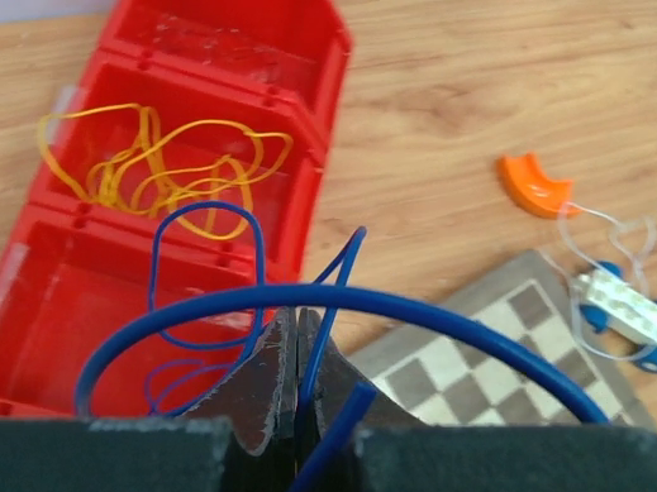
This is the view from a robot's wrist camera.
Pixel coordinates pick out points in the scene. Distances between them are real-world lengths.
A straight line from pixel (513,19) to pixel (586,372) would be 372 mm long.
Along the camera's viewing axis, pixel (586,372) is 435 mm out.
The distance from the camera to pixel (513,19) is 589 mm.
The distance from the camera to pixel (352,320) is 428 mm.
